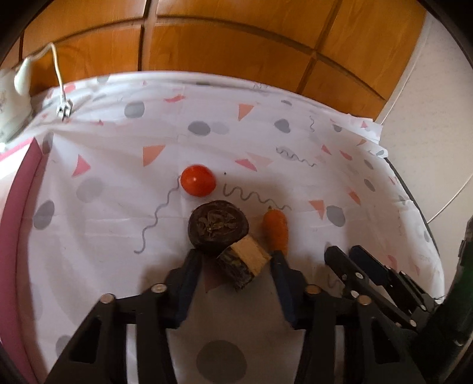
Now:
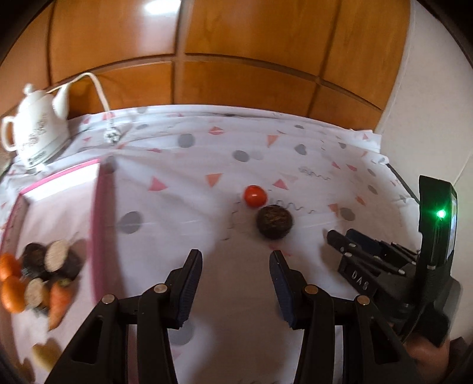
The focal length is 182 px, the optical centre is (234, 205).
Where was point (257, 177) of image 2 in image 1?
[215, 155]
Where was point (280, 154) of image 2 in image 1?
[253, 129]
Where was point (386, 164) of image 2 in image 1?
[385, 158]
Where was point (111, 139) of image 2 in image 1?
[63, 114]
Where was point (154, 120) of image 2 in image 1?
[114, 90]
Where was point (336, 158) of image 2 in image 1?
[327, 141]
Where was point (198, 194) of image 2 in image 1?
[123, 178]
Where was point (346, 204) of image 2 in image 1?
[335, 201]
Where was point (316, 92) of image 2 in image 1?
[310, 66]
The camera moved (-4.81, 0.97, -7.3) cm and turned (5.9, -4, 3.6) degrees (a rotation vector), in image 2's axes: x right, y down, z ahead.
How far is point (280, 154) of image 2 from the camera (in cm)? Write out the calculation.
Same point in image 1: (253, 129)
Lens distortion: too large to triangulate
Estimated depth ~ 33.4 cm
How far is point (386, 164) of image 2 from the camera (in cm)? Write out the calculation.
Same point in image 1: (385, 158)
Lens distortion: too large to triangulate
Estimated depth ~ 47.0 cm
